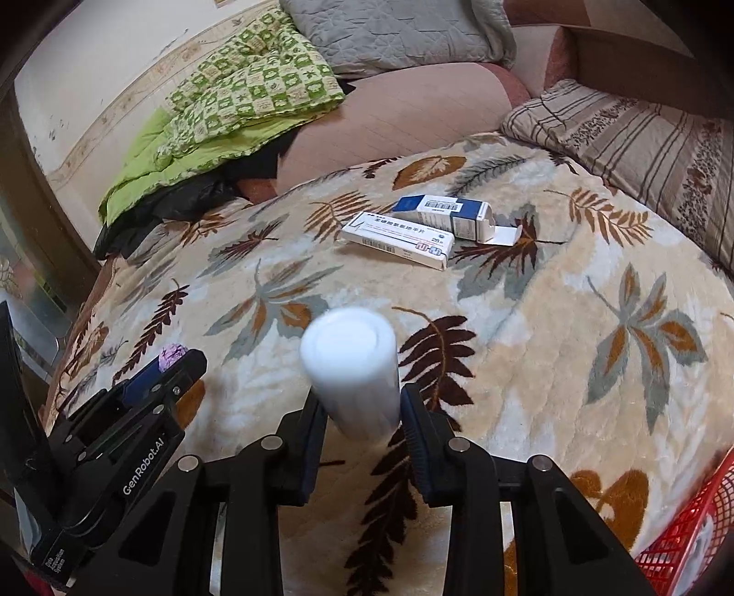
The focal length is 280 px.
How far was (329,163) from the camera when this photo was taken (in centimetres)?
55.5

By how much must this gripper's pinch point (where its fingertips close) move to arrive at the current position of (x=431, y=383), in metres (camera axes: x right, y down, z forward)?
(0.046, 0.009, 0.057)

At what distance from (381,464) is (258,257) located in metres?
0.306

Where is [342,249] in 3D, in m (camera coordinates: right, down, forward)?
(-0.024, -0.081, 0.331)

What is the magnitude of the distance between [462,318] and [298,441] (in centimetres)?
17.5

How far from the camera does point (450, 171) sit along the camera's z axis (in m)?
0.414

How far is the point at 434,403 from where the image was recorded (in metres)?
0.175

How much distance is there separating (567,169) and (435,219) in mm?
287

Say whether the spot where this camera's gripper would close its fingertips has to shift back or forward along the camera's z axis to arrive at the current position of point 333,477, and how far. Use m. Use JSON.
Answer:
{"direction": "forward", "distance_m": 0.028}

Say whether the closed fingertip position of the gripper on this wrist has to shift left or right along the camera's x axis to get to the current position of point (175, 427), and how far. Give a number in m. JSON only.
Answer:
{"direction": "left", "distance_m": 0.086}

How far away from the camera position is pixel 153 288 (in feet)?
1.370

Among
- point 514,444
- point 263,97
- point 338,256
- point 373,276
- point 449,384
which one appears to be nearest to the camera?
point 514,444

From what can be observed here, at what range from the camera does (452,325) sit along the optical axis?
218 mm

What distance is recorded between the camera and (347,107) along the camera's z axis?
498 millimetres

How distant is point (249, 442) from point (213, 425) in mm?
45

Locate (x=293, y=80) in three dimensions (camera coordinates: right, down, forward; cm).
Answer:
(-14.6, -50.6, 42.8)

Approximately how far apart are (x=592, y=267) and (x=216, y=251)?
1.791 feet

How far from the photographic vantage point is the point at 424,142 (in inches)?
21.06

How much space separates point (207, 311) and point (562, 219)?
456 millimetres

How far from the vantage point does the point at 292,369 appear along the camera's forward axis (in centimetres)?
22.9

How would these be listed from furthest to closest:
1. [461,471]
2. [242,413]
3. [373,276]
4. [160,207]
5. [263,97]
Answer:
[160,207]
[263,97]
[373,276]
[242,413]
[461,471]

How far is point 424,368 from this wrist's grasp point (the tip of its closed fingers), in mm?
80

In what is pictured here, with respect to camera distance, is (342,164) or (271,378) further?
(342,164)

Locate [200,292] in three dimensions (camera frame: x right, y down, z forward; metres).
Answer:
(-0.233, -0.036, 0.358)

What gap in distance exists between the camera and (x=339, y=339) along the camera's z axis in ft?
0.289

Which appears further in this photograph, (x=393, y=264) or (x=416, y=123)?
(x=416, y=123)

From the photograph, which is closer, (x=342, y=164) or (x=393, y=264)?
(x=393, y=264)
